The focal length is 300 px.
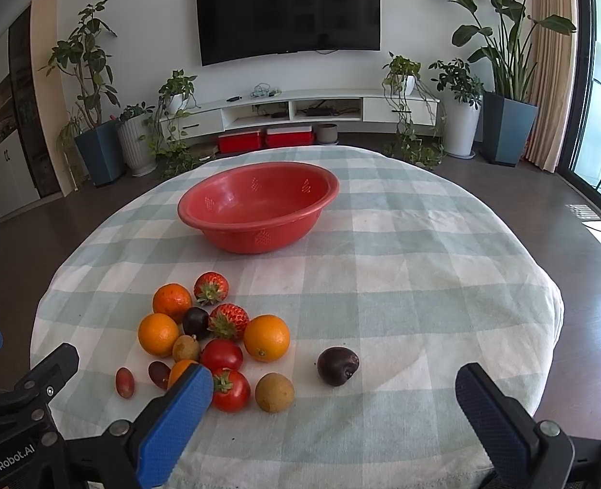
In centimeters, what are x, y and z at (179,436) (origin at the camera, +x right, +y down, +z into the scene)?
(-4.0, 5.7, 7.2)

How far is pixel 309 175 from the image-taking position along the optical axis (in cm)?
40.3

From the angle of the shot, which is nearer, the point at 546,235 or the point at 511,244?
the point at 511,244

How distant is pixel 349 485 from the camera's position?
13.3cm

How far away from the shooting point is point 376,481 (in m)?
0.133

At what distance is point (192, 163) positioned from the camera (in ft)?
6.714

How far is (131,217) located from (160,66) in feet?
7.409

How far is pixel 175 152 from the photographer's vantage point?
208.7cm

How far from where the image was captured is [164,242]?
0.386 meters

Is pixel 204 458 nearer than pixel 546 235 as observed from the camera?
Yes

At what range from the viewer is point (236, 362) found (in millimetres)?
207

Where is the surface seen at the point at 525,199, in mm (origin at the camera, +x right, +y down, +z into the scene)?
(1356, -327, 1421)

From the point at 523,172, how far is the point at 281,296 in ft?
7.645

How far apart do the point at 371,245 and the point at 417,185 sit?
20.2cm

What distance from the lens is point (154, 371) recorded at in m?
0.203

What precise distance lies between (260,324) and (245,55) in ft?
7.601

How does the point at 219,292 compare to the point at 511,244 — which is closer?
the point at 219,292
